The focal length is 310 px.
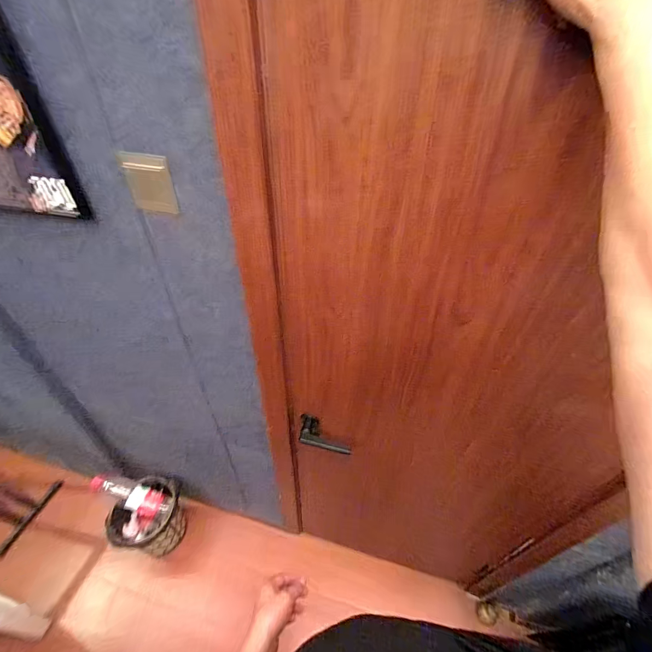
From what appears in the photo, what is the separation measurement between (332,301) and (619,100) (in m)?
0.403

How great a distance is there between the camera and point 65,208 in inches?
21.36

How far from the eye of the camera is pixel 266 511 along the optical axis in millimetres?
1348

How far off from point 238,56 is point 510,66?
29.3cm

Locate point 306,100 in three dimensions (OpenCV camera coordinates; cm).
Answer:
(-2.4, -27.3, 37.3)

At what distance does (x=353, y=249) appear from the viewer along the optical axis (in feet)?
1.566

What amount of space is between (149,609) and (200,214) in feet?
5.433

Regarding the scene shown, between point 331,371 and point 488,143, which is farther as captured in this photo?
point 331,371

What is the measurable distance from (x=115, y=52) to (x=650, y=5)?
21.39 inches

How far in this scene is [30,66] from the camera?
0.431 m

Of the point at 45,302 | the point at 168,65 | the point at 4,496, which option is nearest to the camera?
the point at 168,65

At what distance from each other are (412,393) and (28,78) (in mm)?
817

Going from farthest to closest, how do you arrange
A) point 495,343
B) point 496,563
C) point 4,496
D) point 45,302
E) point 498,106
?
point 4,496
point 496,563
point 45,302
point 495,343
point 498,106

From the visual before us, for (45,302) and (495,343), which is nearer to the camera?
(495,343)

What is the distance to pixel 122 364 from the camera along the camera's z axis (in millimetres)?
1146

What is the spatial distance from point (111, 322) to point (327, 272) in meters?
0.875

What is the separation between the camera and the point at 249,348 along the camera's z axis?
0.674m

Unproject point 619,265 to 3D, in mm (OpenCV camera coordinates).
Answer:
(235, -48, 247)

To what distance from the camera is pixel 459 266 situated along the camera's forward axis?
44.8 cm

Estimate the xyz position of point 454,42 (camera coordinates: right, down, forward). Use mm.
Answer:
(129, -283, 309)

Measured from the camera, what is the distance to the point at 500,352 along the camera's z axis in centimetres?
53.5

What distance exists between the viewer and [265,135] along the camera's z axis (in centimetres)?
40.6
